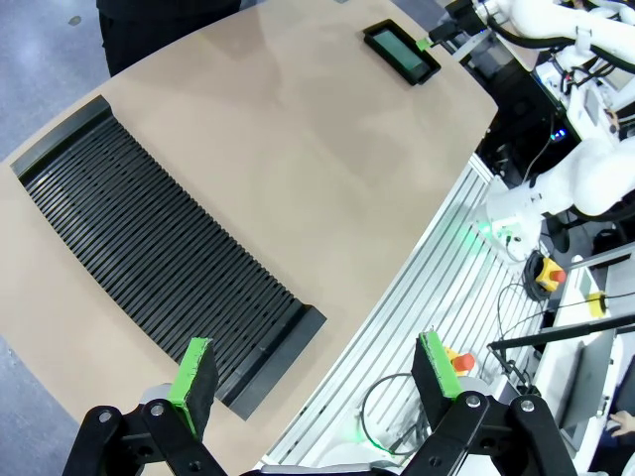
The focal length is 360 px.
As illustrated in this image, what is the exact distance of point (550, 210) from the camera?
0.83m

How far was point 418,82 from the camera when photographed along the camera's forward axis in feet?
2.50

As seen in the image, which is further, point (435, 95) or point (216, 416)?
point (435, 95)

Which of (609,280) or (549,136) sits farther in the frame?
(609,280)

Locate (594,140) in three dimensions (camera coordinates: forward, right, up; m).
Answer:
(0.672, 0.683, 0.254)

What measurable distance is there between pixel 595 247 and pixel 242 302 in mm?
3730

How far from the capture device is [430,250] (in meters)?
0.86

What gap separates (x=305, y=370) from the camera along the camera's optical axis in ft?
1.66

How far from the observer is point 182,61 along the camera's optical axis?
1.864ft

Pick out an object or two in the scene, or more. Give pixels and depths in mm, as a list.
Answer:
- ribbed black rack (160, 259): 450 mm

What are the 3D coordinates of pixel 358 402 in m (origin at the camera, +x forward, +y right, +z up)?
(0.677, 0.084, -0.321)

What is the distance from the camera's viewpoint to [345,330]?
1.799ft

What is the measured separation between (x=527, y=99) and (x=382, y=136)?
4.797 ft

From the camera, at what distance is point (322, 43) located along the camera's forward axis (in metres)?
0.71

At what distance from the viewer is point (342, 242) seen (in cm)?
59.0

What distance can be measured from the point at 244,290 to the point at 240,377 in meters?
0.12

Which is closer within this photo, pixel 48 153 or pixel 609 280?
pixel 48 153

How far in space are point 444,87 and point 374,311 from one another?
599 mm
